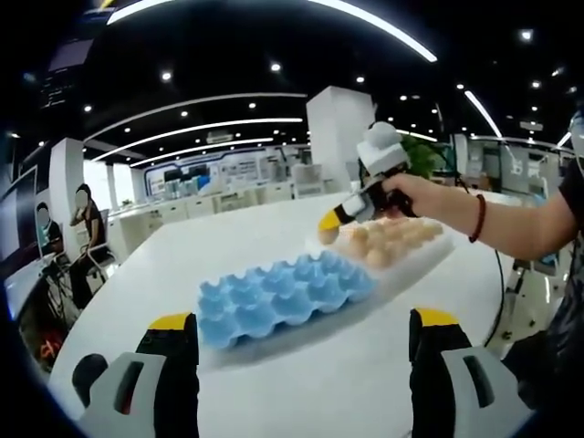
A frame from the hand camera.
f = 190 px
Between the spot at (381,190) and the spot at (258,310), what's closest to the camera?
Answer: The spot at (258,310).
Length of the straight line joining the spot at (167,177) and the spot at (313,346)? A rough figure will do.
Answer: 20 feet.
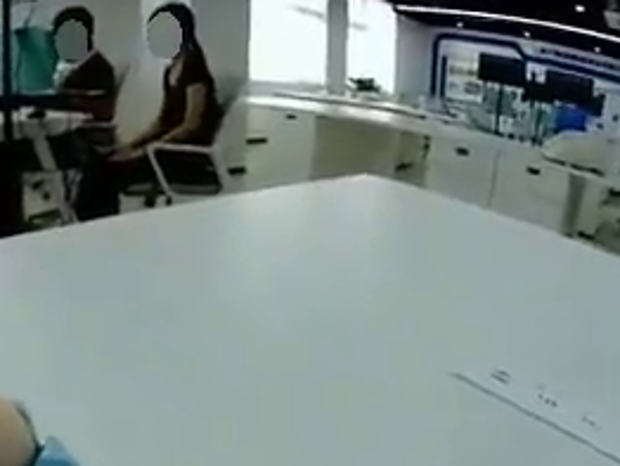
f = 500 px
Between the spot at (46,124) and the spot at (173,396), what's closest to the camera?
Answer: The spot at (173,396).
Length of the straight line joining the spot at (46,417) and the spot at (263,136)? A rough figure will do.
Answer: 11 feet.
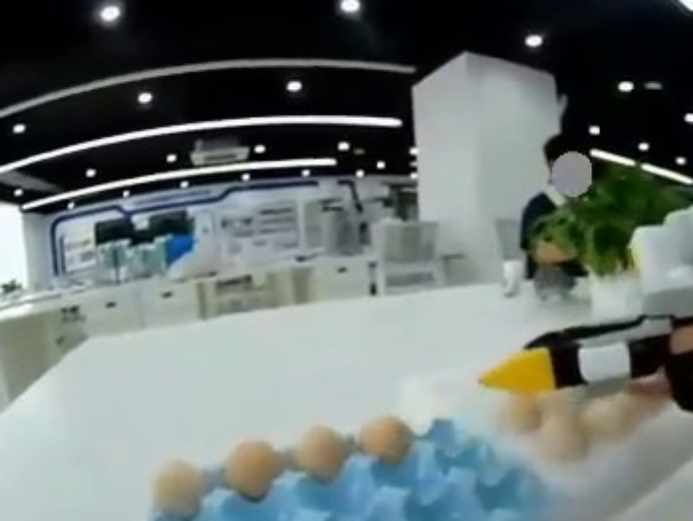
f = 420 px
Between the spot at (467,84) and the spot at (654,217), what's closest to the camera?
Answer: The spot at (654,217).
Length of the straight line joining the spot at (346,319) and the spot at (302,297)? A rough figure will do.
Answer: 8 feet.
